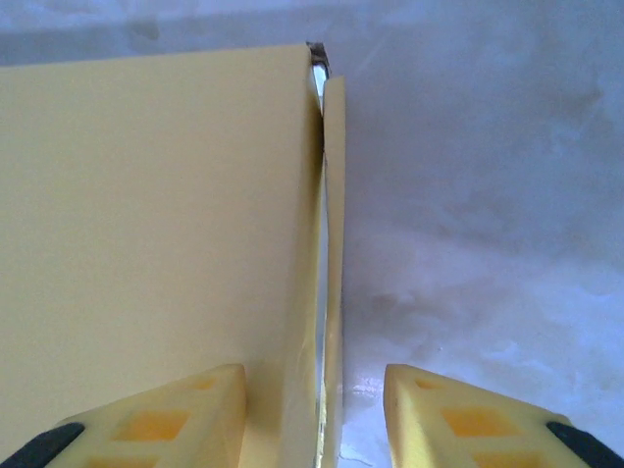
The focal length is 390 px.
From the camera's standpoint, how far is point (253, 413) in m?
0.103

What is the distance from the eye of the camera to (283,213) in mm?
109

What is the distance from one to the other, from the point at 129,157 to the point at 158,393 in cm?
7.8

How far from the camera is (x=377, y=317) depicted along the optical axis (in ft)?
0.480

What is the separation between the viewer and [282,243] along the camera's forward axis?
10.8 cm

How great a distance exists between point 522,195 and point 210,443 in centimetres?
11.9

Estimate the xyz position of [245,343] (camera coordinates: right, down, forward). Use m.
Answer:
(-0.018, 0.030, 0.107)

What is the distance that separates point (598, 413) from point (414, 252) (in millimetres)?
87

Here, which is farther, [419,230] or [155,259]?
[419,230]

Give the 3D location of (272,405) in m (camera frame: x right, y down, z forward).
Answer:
(-0.011, 0.046, 0.103)

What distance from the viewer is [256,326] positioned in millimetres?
106

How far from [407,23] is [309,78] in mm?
43

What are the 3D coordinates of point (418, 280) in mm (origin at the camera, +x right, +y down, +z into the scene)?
(39, 17, 141)

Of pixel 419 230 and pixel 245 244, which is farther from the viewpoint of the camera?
pixel 419 230

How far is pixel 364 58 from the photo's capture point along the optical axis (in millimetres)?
132

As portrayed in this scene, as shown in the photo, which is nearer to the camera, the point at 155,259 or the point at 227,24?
the point at 155,259

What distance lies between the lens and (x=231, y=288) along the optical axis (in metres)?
0.109

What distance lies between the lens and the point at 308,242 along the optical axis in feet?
0.369

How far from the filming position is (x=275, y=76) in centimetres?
11.4

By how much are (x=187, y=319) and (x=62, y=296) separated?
45 millimetres

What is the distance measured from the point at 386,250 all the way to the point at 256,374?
0.064 meters
